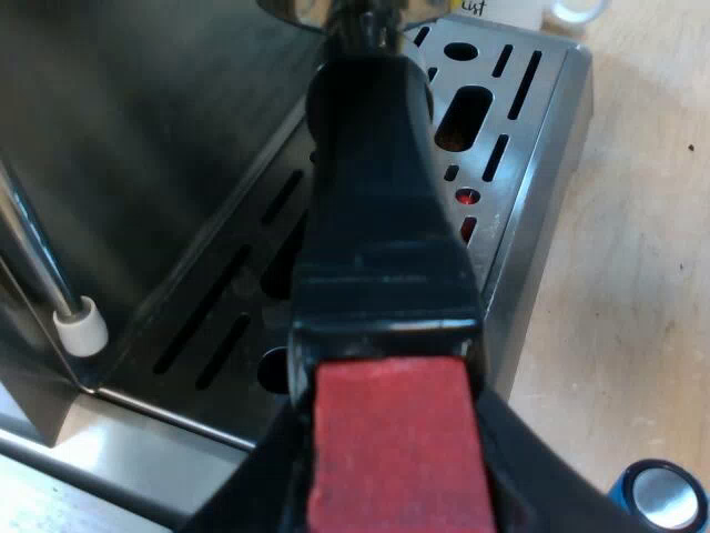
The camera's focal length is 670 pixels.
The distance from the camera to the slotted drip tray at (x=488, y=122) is 0.328 metres.
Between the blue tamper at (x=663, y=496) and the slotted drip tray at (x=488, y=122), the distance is 0.196 metres.
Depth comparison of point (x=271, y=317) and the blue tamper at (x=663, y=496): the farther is point (x=271, y=317).
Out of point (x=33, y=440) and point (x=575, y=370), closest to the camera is point (x=33, y=440).
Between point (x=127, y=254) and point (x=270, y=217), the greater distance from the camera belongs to point (x=270, y=217).
